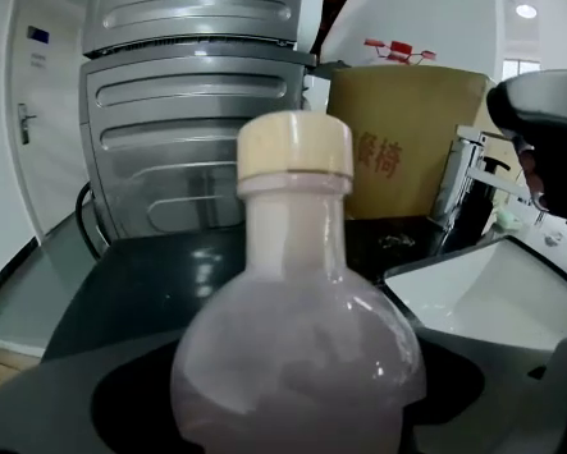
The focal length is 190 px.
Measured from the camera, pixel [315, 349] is 6.1 cm away.
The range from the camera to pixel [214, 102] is 35.5 cm.
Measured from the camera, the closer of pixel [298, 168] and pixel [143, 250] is pixel [298, 168].
